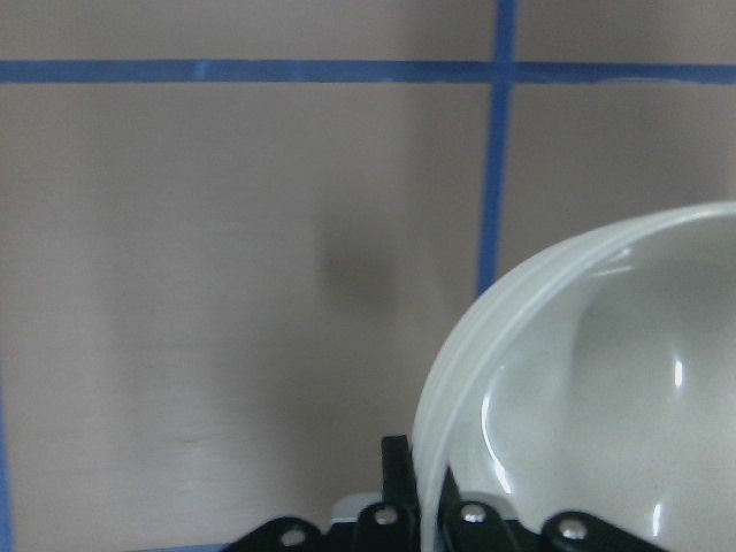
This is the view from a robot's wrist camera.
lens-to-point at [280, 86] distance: 24.7 centimetres.
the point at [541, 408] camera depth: 19.8 centimetres.
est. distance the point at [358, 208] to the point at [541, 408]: 12.5 centimetres.
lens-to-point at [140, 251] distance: 25.9 centimetres.
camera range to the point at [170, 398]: 27.4 centimetres.
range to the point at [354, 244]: 26.5 centimetres.
